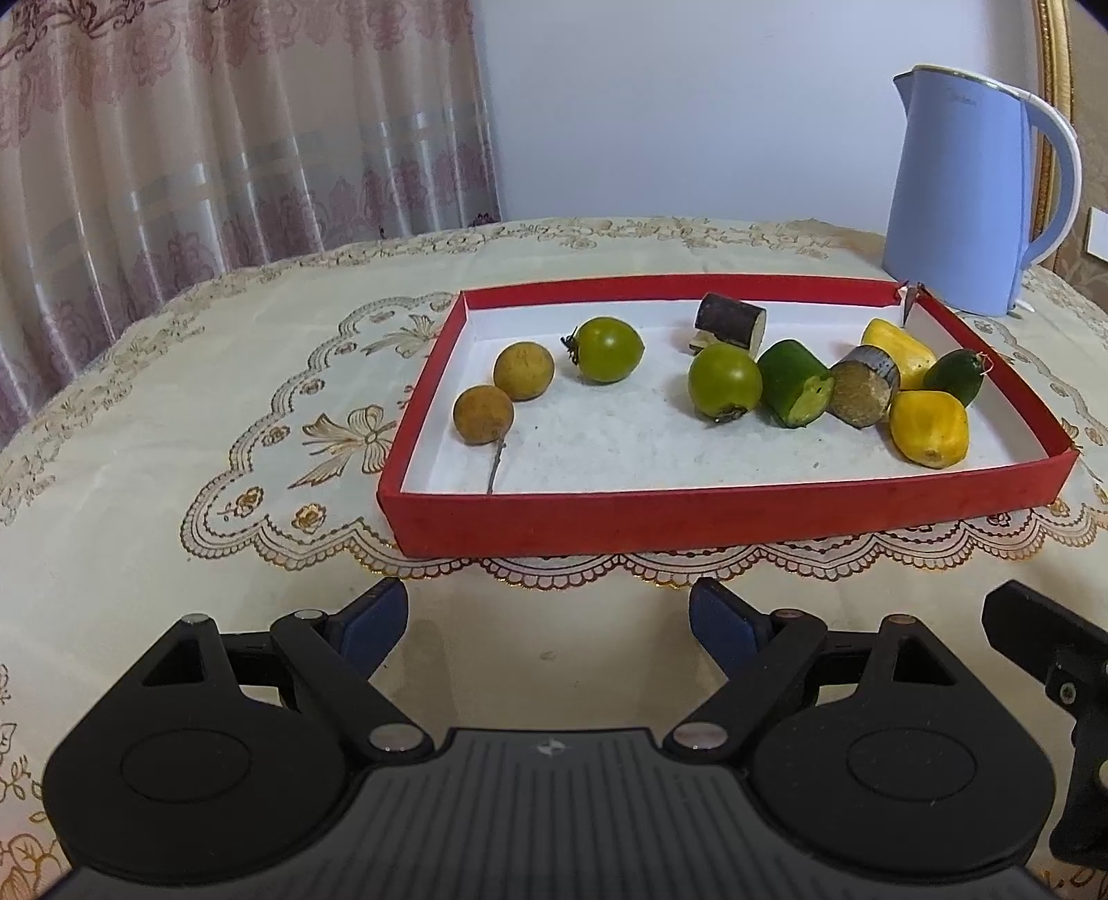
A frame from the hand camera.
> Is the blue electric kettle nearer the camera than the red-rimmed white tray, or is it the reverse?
the red-rimmed white tray
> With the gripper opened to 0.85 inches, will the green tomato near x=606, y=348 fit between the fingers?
no
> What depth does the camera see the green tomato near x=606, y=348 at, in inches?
around 9.9 inches
